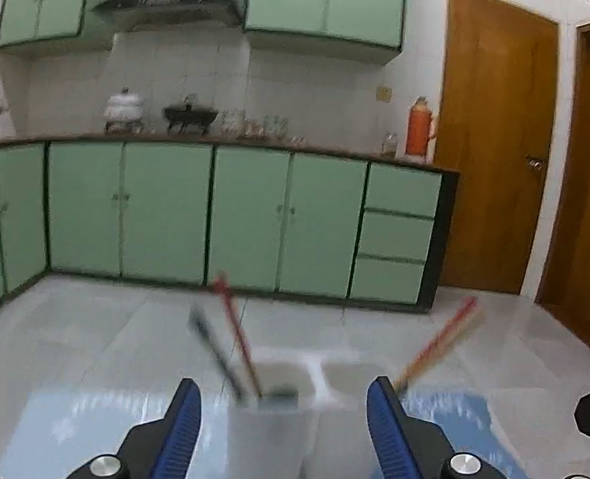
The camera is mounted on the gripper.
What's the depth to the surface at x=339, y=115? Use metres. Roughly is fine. roughly 2.4 metres
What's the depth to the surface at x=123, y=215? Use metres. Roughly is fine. roughly 2.0 metres
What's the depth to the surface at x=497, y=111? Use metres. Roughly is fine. roughly 2.4 metres
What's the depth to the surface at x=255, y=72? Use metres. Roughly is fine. roughly 2.3 metres
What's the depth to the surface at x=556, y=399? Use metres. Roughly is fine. roughly 1.4 metres
